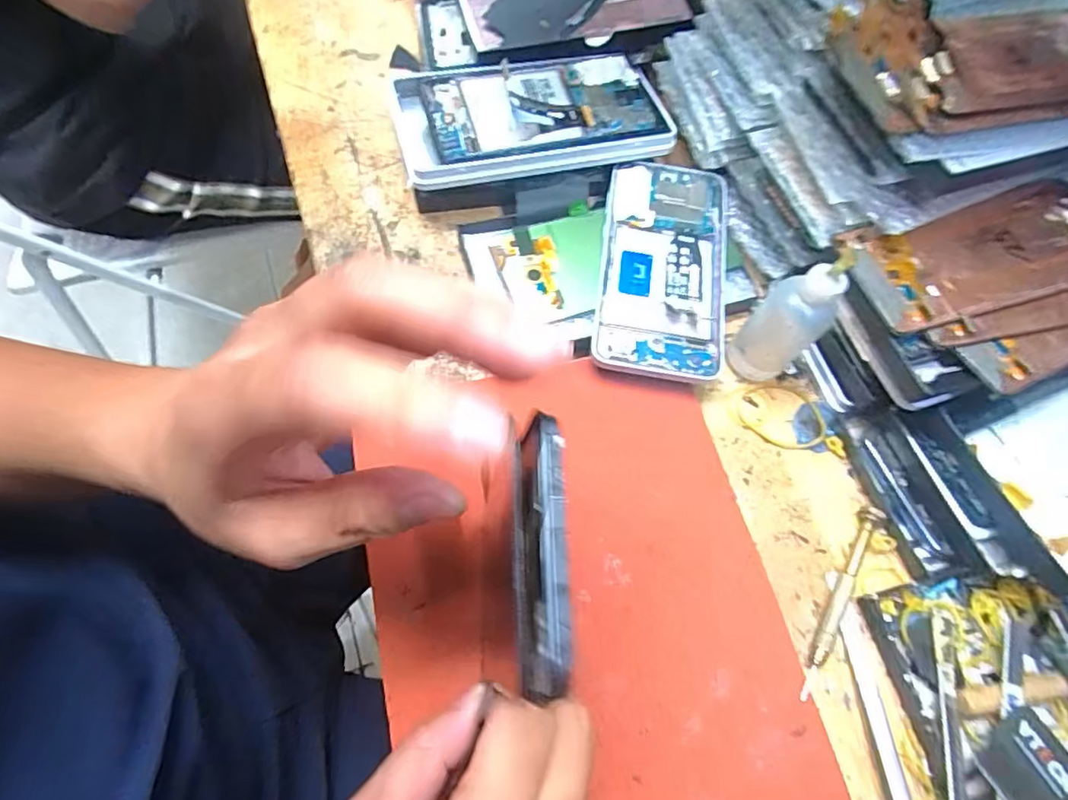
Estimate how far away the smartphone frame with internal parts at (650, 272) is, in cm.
35.7
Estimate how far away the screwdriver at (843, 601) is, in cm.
29.5
